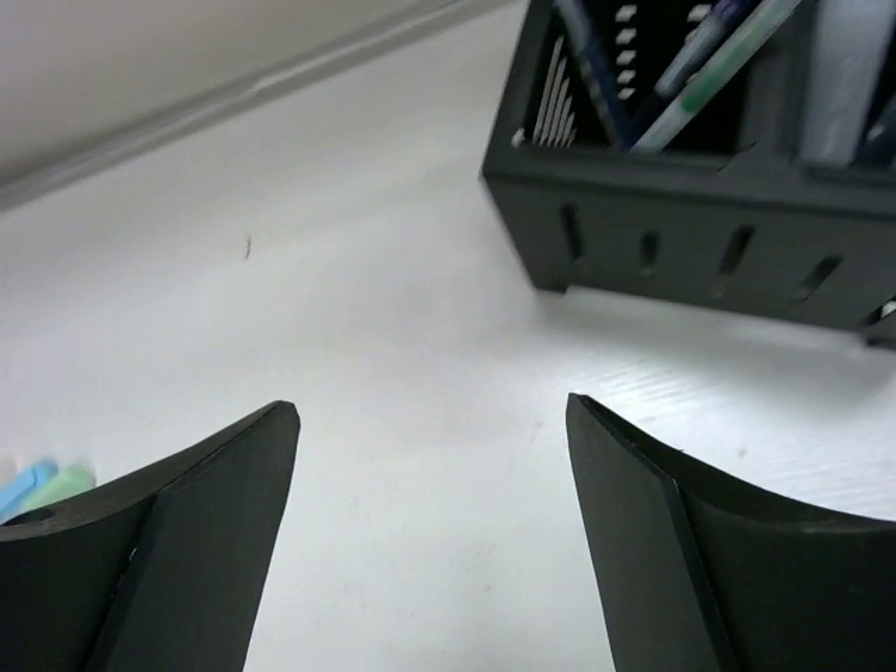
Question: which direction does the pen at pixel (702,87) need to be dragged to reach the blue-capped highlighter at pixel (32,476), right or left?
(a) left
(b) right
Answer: (a)

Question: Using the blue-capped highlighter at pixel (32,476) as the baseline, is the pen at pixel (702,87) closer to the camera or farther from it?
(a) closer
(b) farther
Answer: (a)

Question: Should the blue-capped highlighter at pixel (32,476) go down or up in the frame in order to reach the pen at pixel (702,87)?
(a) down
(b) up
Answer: (b)

